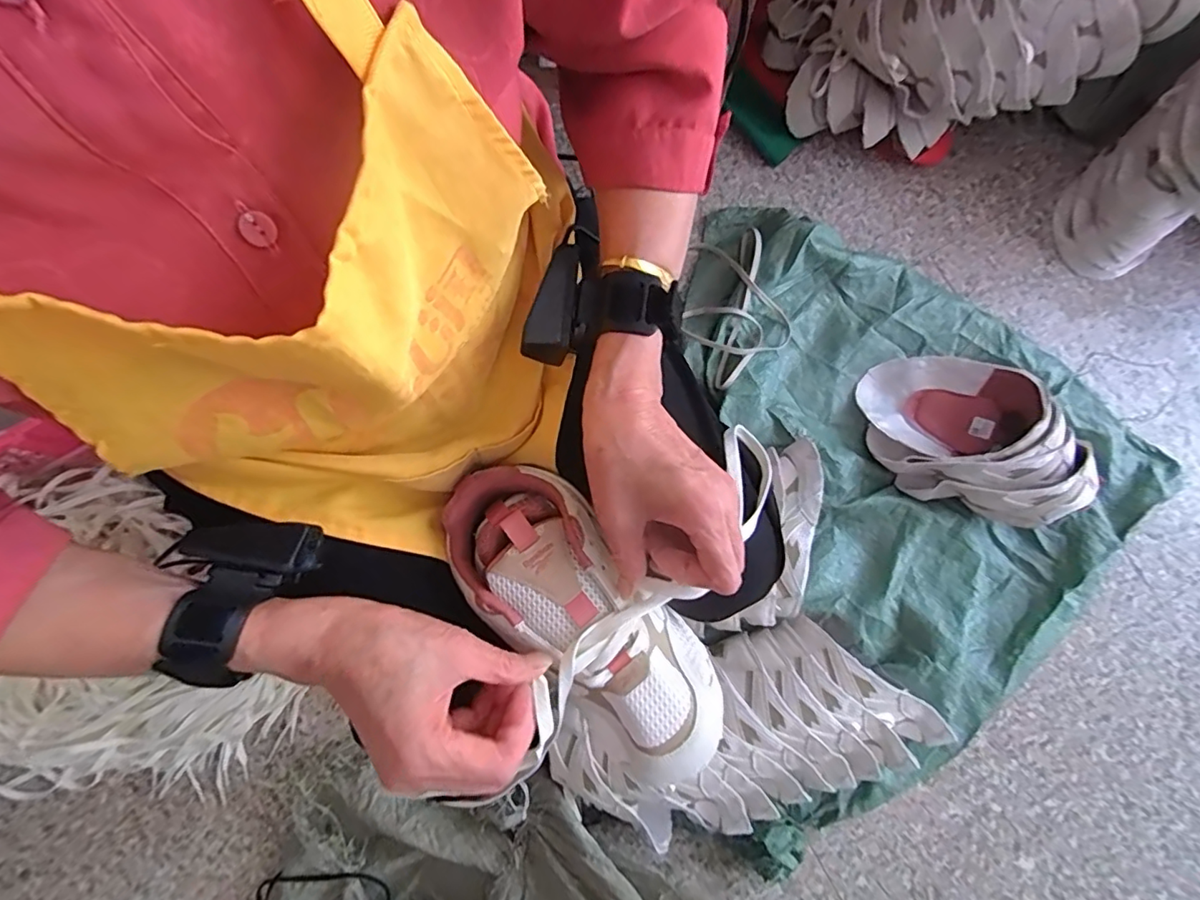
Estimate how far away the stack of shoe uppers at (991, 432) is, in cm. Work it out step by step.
Edges: (855, 401), (1098, 471)
Physical size ≈ 33.0 cm
Size in the image = √((1098 - 855)² + (471 - 401)²) = 253 px
Focal length ≈ 540 px
Distance from the camera = focal length · physical size / size in the image = 540 · 33.0 / 253 = 70.4 cm
